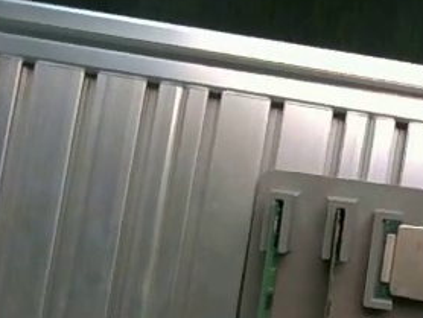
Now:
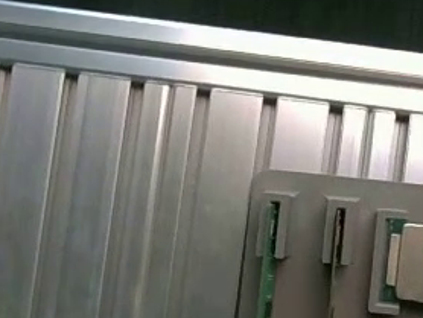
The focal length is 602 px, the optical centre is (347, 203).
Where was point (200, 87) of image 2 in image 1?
[211, 89]
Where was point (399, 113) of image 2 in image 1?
[398, 120]
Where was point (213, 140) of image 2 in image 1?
[222, 140]
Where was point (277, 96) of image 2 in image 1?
[284, 100]
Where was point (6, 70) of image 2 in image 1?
[29, 67]
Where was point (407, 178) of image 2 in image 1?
[403, 182]
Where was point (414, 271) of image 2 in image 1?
[408, 270]
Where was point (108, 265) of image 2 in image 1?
[120, 254]
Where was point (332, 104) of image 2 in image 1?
[335, 110]
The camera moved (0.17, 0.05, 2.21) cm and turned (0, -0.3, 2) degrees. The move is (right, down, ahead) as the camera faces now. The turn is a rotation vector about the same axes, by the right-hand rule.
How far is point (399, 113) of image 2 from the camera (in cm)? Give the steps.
In image 1: (398, 120)
Lens distortion: small
With the camera's turn undone = (398, 120) rotated by (0, 0.3, -2) degrees = (398, 118)
Shift in y = 118 - 113 = 5 px, too small to triangulate
Estimated depth ≈ 36.1 cm
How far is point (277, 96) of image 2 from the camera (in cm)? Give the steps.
In image 1: (284, 100)
Lens distortion: small
With the camera's turn undone = (284, 100) rotated by (0, 0.3, -2) degrees = (284, 102)
Shift in x = 284 - 277 = 7 px, too small to triangulate
Estimated depth ≈ 35.8 cm
